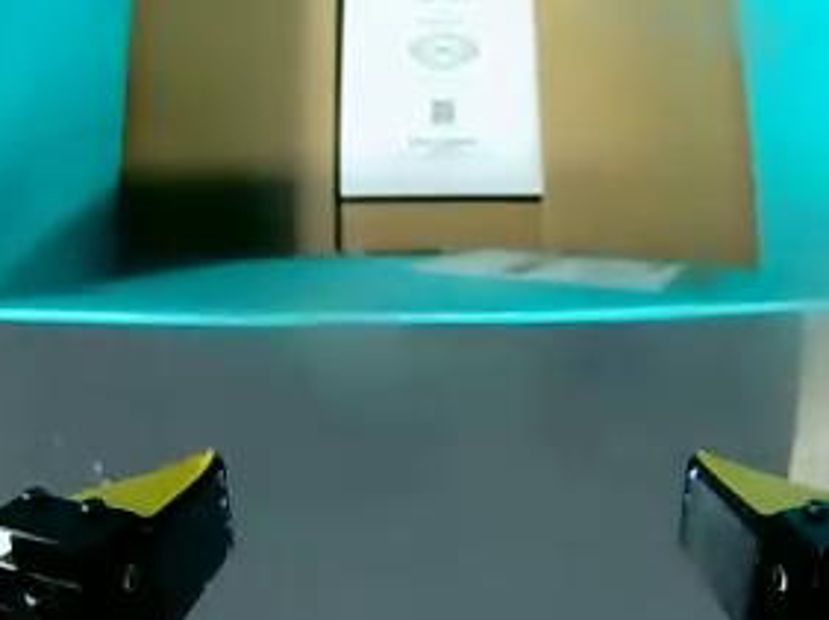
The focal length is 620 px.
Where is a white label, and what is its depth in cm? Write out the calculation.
Pixel: (436, 7)
Edge pixels: (342, 64), (536, 64)
Apparent size = 536 − 342 = 194 px
Physical size ≈ 11.2 cm
Depth = focal length × physical size ÷ apparent size = 620 × 11.2 ÷ 194 = 35.8 cm
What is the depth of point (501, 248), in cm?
34.6
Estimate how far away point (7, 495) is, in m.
0.346
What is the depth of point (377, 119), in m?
0.346
